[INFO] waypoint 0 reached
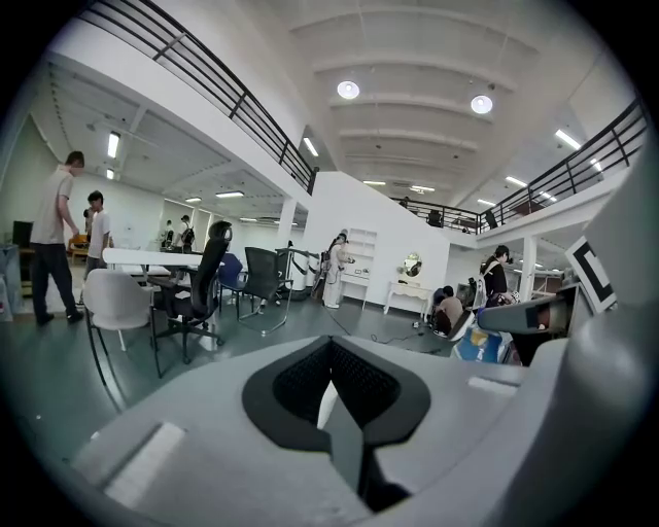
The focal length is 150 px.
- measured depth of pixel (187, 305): 3 feet
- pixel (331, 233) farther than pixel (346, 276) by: 3 feet
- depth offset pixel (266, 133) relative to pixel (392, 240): -4 feet
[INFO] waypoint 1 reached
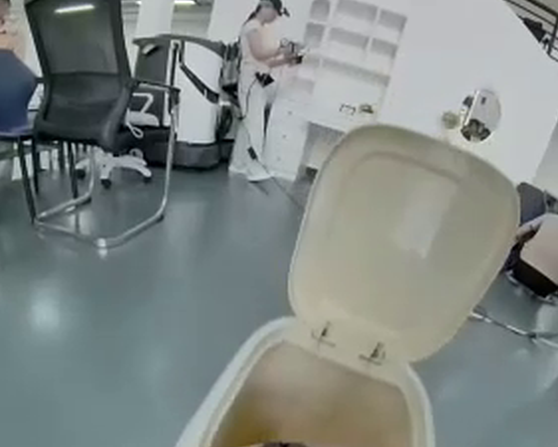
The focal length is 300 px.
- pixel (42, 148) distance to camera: 7 feet
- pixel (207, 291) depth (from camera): 3 feet
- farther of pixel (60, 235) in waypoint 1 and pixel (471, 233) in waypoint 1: pixel (60, 235) in waypoint 1
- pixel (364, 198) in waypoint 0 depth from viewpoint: 14 feet
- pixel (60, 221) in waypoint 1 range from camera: 4 feet
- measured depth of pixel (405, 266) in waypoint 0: 12 feet
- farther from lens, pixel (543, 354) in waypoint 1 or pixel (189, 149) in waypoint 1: pixel (189, 149) in waypoint 1
